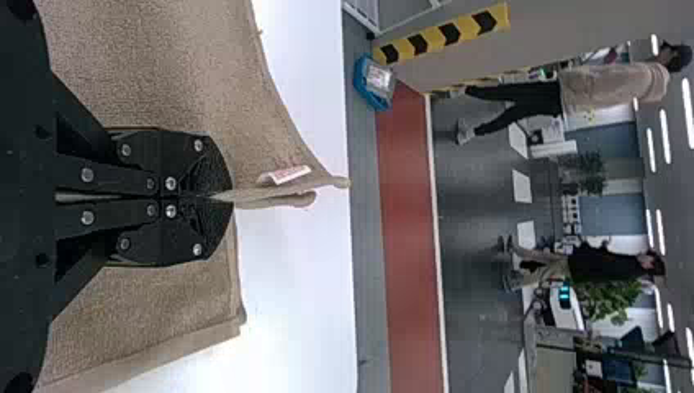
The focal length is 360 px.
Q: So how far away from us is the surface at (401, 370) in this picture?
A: Approx. 238.1 cm.
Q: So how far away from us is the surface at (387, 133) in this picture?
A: Approx. 240.7 cm.
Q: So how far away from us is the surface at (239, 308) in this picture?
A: Approx. 31.0 cm.
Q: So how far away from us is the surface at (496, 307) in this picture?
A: Approx. 446.6 cm.
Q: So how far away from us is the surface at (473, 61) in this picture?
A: Approx. 226.9 cm.
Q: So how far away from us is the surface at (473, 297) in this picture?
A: Approx. 377.1 cm.
